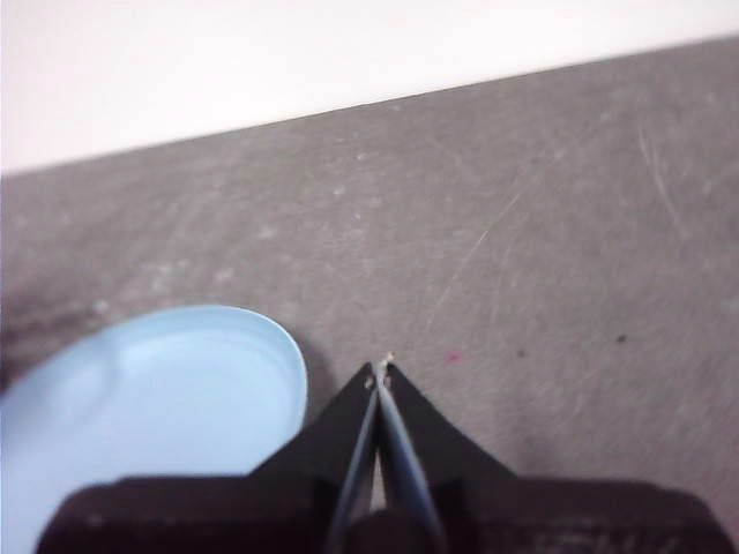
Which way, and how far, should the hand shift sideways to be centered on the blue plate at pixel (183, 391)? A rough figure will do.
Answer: left by 119 mm
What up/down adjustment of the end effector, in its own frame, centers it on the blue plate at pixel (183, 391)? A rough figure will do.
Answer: down by 109 mm
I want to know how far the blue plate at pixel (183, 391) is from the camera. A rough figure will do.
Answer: 318 mm
